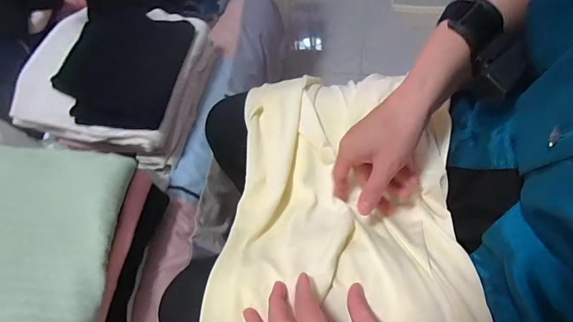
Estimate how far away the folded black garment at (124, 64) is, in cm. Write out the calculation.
Opposite edges: (52, 76), (178, 76)
Physical size ≈ 20.6 cm
Apparent size = 178 - 52 = 126 px
Focal length ≈ 360 px
Depth = focal length × physical size / apparent size = 360 × 20.6 / 126 = 58.9 cm
